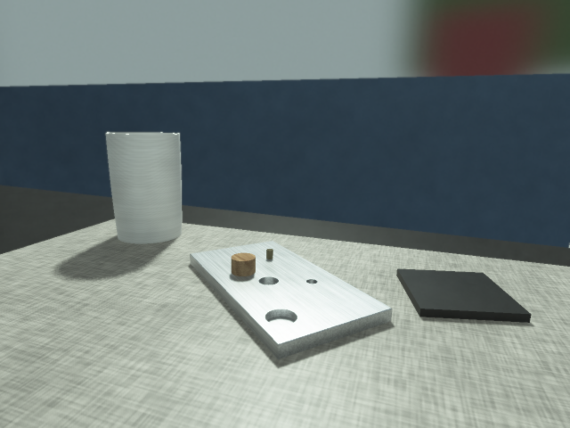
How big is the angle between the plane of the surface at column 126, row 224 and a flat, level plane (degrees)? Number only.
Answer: 87
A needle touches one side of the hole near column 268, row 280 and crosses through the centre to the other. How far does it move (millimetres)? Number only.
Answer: 15
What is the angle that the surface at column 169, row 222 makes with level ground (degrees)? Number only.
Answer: 88
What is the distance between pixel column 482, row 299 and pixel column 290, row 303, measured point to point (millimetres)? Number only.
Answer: 133
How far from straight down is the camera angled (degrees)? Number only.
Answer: 77
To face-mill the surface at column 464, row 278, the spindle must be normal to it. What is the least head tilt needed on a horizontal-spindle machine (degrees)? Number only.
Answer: 90
